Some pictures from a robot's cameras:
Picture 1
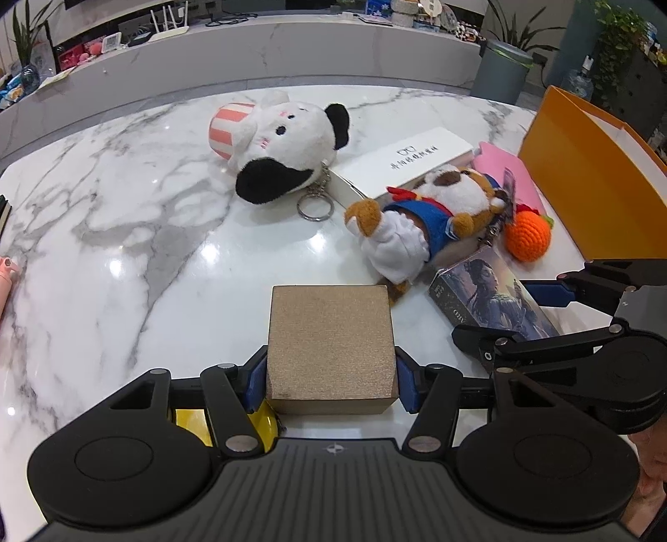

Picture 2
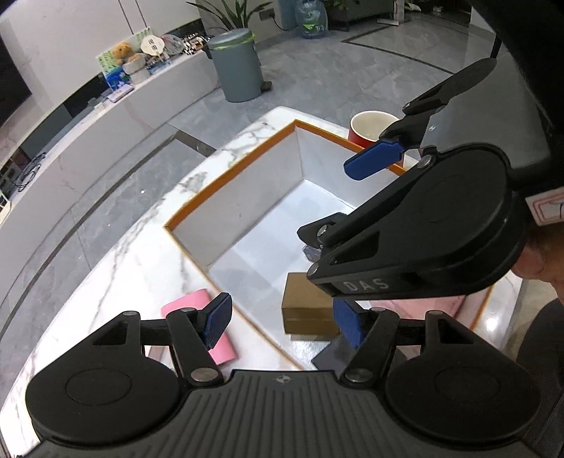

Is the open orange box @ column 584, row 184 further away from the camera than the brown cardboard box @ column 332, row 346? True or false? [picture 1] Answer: True
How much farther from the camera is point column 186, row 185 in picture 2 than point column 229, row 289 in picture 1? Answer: 24.5 cm
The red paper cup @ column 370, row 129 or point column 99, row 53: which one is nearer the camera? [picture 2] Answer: The red paper cup @ column 370, row 129
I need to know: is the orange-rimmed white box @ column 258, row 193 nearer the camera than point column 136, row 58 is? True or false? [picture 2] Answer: True
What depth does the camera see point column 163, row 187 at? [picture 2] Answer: Approx. 106.3 cm
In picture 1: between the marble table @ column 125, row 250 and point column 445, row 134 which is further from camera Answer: Point column 445, row 134
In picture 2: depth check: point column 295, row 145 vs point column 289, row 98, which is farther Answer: Point column 289, row 98
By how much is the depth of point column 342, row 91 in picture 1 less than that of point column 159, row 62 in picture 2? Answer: 81.5 cm
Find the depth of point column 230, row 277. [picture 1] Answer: Approx. 20.6 cm
